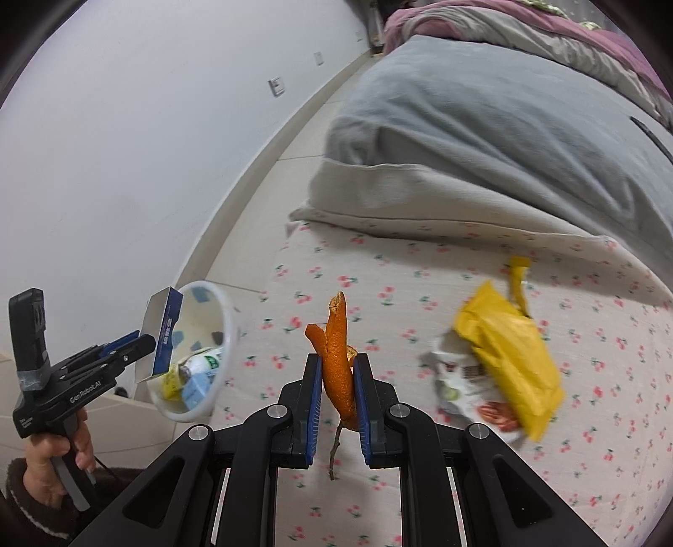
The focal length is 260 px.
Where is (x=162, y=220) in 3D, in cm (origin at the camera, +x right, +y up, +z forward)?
(-48.9, 21.2, 58.2)

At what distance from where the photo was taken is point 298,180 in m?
0.844

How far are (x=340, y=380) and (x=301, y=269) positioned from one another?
16.9 centimetres

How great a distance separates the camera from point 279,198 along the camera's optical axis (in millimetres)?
824

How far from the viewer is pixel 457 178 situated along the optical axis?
175 mm

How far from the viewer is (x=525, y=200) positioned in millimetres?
161

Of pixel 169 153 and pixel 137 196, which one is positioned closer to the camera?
pixel 137 196

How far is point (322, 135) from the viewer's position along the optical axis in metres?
0.963

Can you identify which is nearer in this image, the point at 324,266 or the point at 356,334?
the point at 356,334

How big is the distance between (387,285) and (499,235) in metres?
0.114

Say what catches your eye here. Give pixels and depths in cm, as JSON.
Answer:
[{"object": "grey duvet", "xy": [484, 126], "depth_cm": 14.9}, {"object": "crumpled white wrapper", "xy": [463, 387], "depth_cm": 17.4}, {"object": "yellow bag", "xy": [509, 349], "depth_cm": 15.3}]

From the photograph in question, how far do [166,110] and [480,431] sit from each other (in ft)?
2.843

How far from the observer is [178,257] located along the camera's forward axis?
2.159 feet

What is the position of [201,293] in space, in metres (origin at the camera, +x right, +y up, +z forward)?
(-0.188, 0.004, 0.323)

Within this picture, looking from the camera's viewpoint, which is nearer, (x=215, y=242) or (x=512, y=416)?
(x=512, y=416)

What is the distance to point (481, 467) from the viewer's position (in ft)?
0.162

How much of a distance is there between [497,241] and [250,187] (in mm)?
883

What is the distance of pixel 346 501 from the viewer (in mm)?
159
